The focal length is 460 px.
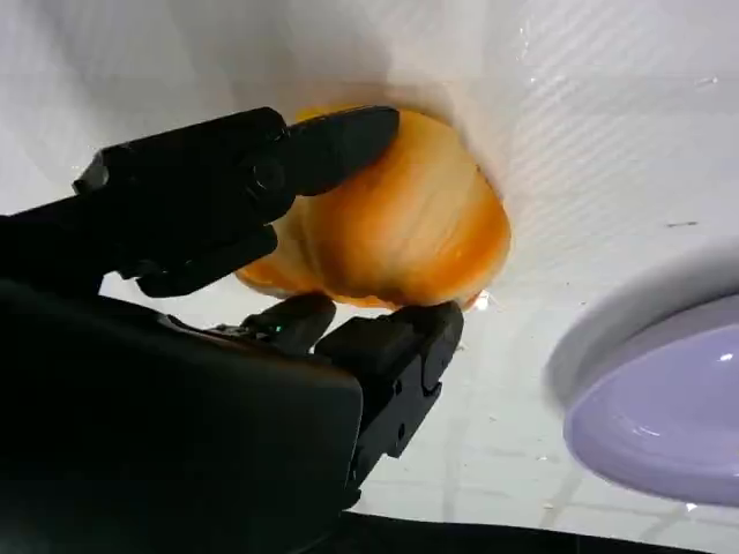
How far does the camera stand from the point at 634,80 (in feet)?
0.423

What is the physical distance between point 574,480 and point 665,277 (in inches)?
8.79

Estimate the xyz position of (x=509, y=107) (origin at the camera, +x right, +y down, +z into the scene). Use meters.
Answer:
(0.044, -0.054, 0.141)

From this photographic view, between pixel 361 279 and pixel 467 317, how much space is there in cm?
9.7

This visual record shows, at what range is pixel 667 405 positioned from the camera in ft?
0.781

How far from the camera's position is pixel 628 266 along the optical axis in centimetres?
17.8

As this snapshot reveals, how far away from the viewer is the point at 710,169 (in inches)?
5.67

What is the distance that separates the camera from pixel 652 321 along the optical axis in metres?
0.196

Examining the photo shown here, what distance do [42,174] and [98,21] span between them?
0.087 meters

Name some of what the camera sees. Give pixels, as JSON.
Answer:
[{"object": "bread", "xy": [404, 219]}]

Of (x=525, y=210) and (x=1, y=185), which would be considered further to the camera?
(x=1, y=185)

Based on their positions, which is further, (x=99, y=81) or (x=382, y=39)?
(x=99, y=81)

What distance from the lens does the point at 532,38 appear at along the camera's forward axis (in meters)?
0.126

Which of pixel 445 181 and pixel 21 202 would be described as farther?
pixel 21 202

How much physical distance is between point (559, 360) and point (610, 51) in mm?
150

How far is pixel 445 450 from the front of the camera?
0.333 metres

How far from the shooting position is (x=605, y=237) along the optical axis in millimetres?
170

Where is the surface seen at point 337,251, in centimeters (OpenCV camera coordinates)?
(-1.0, -0.9, 13.7)
